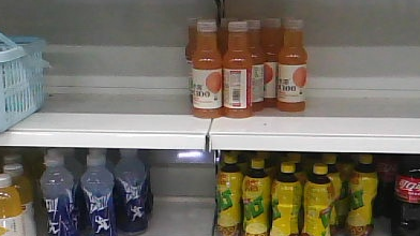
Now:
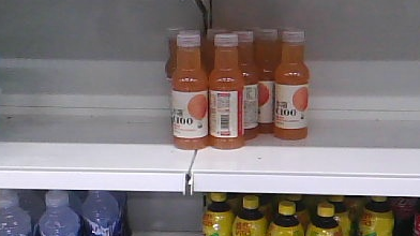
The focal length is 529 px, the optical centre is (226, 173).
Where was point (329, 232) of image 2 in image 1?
[323, 187]
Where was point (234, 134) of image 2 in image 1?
[243, 105]
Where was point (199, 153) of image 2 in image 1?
[215, 121]
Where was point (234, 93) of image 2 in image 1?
[244, 71]
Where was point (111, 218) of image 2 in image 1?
[139, 179]
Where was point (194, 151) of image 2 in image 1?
[210, 120]
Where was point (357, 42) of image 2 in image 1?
[348, 30]
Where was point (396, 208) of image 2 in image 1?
[381, 172]
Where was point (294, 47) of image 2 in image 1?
[294, 33]
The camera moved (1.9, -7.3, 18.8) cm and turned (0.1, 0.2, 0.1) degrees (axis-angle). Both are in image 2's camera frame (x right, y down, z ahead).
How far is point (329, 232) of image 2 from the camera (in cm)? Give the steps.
Match in image 1: (323, 187)
Lens distortion: small
With the camera's turn undone = (323, 187) rotated by (-0.1, -0.2, -0.1) degrees = (321, 188)
Shift in y = 188 - 232 = -44 px
Pixels from centre = 188 - 173 = 15 px
Depth = (focal length * move down - pixels from centre * move ahead) / shift = (529 * (-7.3) - 15 * 18.8) / (-44) = (-3861.7 - 282) / (-44) = -4143.7 / (-44) = 94.2 cm
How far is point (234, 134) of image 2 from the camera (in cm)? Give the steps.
Match in image 1: (243, 105)
Lens distortion: small
With the camera's turn undone = (243, 105) rotated by (-0.1, -0.2, -0.1) degrees = (241, 106)
Shift in y = 106 - 134 = -28 px
Pixels from centre = 106 - 173 = -67 px
Depth = (focal length * move down - pixels from centre * move ahead) / shift = (529 * (-7.3) - (-67) * 18.8) / (-28) = (-3861.7 - (-1259.6)) / (-28) = -2602.1 / (-28) = 92.9 cm
